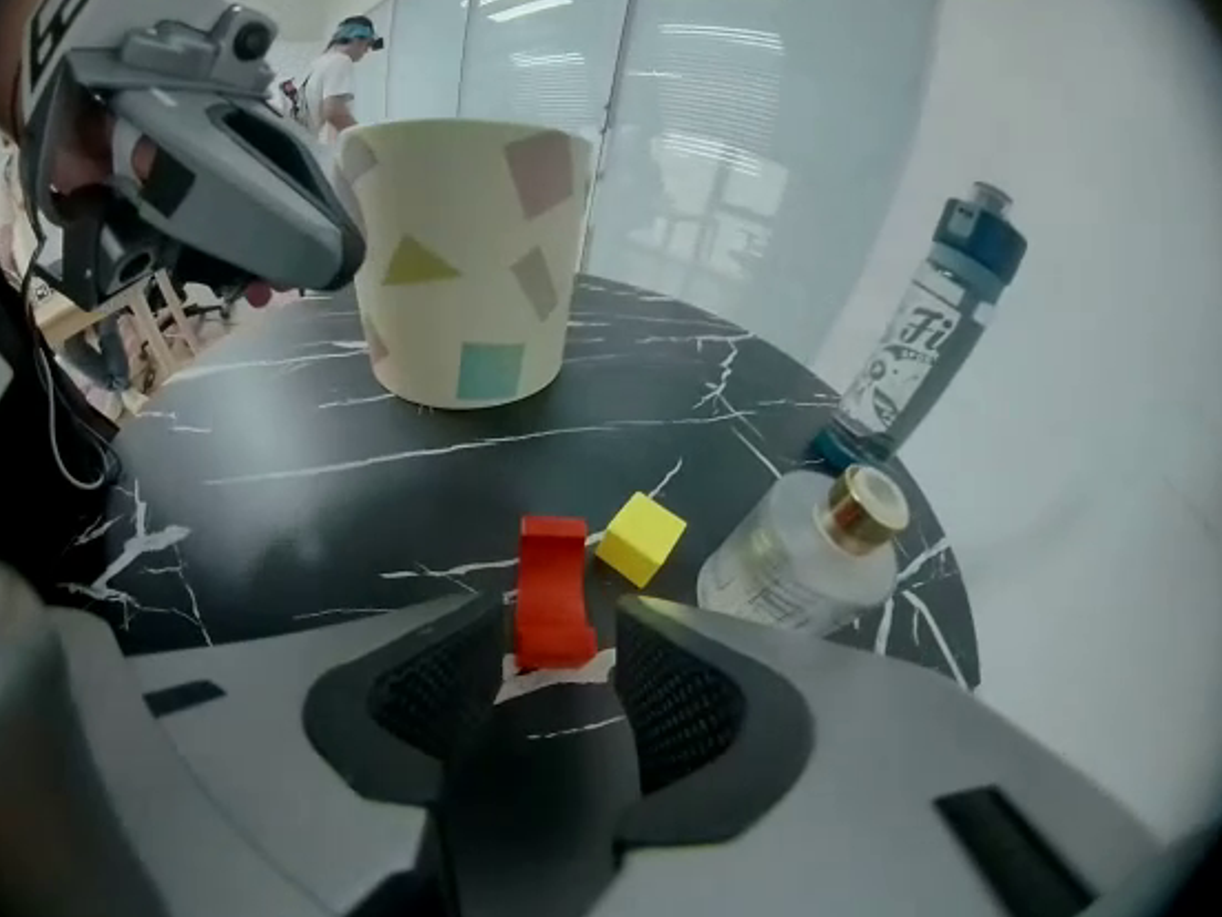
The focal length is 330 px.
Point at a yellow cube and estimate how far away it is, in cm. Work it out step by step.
Location: (643, 537)
Edge pixels: (617, 572), (662, 505)
Size in pixels = √((662 − 617)² + (572 − 505)²) = 81 px
Actual size ≈ 4.0 cm
Distance = focal length × actual size ÷ size in pixels = 330 × 4.0 ÷ 81 = 16.3 cm
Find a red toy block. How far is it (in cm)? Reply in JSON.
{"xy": [552, 592], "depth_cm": 14.2}
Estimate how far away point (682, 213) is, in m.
1.097
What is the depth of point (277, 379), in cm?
24.3
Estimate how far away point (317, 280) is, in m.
0.091
